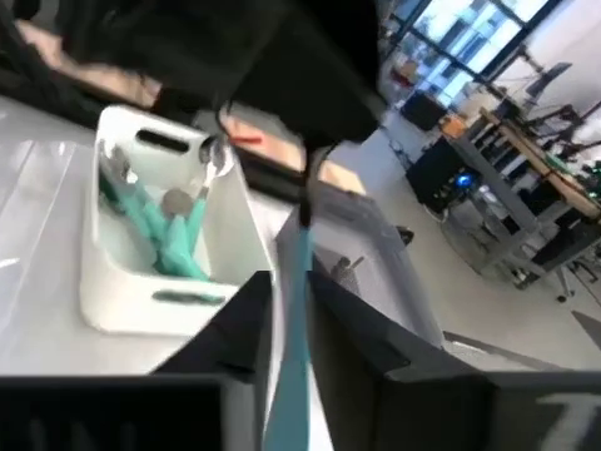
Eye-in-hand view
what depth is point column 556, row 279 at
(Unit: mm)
4278 millimetres.
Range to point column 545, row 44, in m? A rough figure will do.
4.28 metres.
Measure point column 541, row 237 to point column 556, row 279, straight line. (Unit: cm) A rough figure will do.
114 centimetres.
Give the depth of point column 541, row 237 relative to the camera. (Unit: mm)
3421 millimetres.
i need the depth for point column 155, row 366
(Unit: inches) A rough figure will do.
12 inches.
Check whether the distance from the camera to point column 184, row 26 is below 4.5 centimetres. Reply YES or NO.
NO.
